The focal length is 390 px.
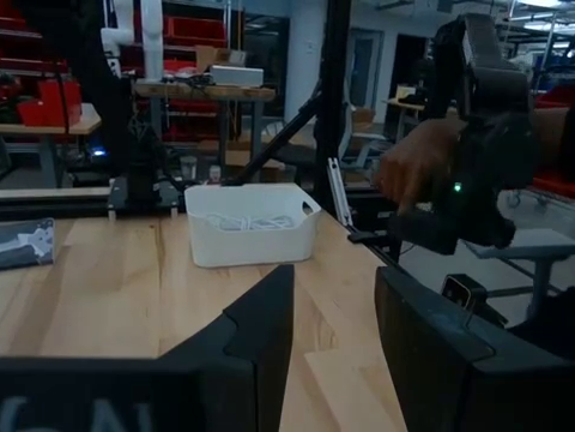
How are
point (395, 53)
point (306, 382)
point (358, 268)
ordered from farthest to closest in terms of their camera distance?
point (395, 53)
point (358, 268)
point (306, 382)

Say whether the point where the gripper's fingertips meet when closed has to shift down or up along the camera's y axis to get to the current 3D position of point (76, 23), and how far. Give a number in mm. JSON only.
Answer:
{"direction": "up", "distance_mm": 260}

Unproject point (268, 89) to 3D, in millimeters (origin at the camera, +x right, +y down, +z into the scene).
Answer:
(-103, -712, 2198)

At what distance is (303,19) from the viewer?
4.842 m

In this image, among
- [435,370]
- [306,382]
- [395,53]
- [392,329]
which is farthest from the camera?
[395,53]

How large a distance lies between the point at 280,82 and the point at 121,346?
5085 mm

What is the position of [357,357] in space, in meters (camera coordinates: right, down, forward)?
(0.073, 0.147, 0.400)

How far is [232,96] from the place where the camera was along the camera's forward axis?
220.8 cm

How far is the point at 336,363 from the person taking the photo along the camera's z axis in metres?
0.388

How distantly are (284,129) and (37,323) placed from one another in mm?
525

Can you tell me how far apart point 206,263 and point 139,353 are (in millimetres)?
189

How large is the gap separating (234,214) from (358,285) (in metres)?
0.258

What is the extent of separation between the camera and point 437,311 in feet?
0.246

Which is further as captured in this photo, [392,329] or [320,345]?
[320,345]

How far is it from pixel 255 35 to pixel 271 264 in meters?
4.847

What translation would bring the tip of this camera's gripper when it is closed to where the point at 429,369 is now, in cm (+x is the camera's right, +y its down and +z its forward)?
(1.1, 0.9, -3.8)

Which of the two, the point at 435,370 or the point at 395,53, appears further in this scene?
the point at 395,53

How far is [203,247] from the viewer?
555 mm

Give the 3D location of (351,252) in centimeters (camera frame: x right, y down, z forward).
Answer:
(10.6, 6.0, 63.6)

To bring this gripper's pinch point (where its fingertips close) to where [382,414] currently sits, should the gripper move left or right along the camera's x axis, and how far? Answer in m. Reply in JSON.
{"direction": "right", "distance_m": 0.068}

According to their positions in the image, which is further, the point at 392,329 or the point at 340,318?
the point at 340,318

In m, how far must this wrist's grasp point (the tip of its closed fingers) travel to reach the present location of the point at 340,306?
0.392

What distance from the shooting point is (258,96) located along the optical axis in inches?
85.60

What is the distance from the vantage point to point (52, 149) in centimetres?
234.8

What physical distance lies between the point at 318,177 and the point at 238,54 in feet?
7.523

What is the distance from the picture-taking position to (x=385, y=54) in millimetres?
4818

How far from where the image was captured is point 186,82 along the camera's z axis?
2262mm
